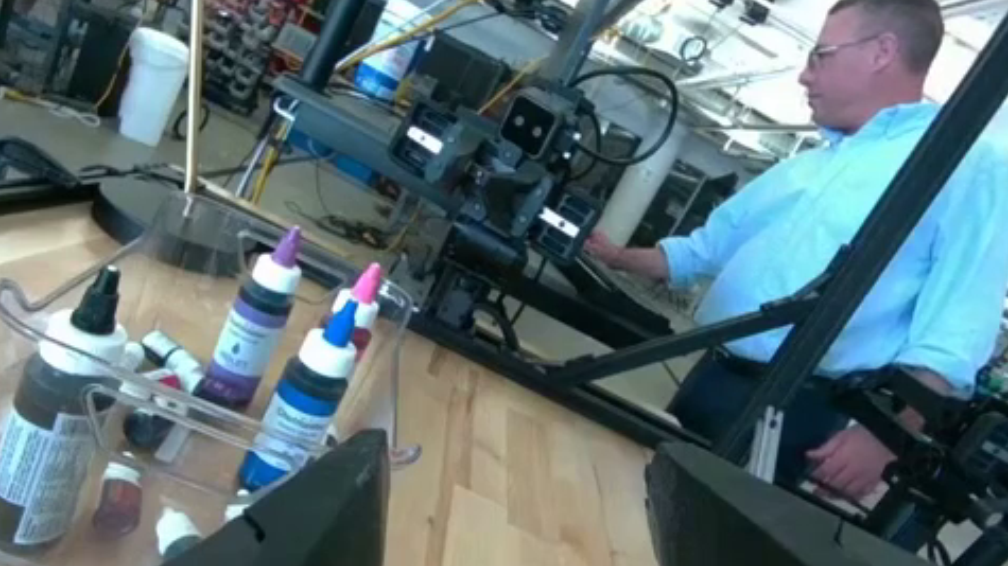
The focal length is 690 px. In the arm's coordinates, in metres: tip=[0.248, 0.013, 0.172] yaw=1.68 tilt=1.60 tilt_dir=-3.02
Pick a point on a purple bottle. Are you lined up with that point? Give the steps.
Purple bottle: pixel (259, 308)
Going straight down, the gripper lands: below the picture
Error right in the picture ≈ -0.096 m
Error up in the picture ≈ 0.312 m
Picture right, in the arm's axes = (cos(yaw), sin(yaw)) = (cos(1.68), sin(1.68)) = (-0.109, 0.994)
Picture up, in the arm's axes = (-sin(yaw), cos(yaw)) = (-0.994, -0.109)
Move = error right · picture right + error up · picture up = -0.096 · (-0.109, 0.994) + 0.312 · (-0.994, -0.109) = (-0.300, -0.129) m
Target = tip + move = (0.248, 0.013) + (-0.300, -0.129) = (-0.052, -0.116) m
Length of the move = √((-0.300)² + (-0.129)²) = 0.327 m
Lined up (within 0.02 m)? 0.327 ≥ 0.02, so no
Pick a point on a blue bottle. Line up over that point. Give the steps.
Blue bottle: pixel (313, 386)
Going straight down, the gripper lands: below the picture
Error right in the picture ≈ -0.043 m
Error up in the picture ≈ 0.225 m
Picture right, in the arm's axes = (cos(yaw), sin(yaw)) = (cos(1.68), sin(1.68)) = (-0.109, 0.994)
Picture up, in the arm's axes = (-sin(yaw), cos(yaw)) = (-0.994, -0.109)
Move = error right · picture right + error up · picture up = -0.043 · (-0.109, 0.994) + 0.225 · (-0.994, -0.109) = (-0.219, -0.067) m
Target = tip + move = (0.248, 0.013) + (-0.219, -0.067) = (0.029, -0.054) m
Length of the move = √((-0.219)² + (-0.067)²) = 0.229 m
Lined up before the move (within 0.02 m)? 0.229 ≥ 0.02, so no
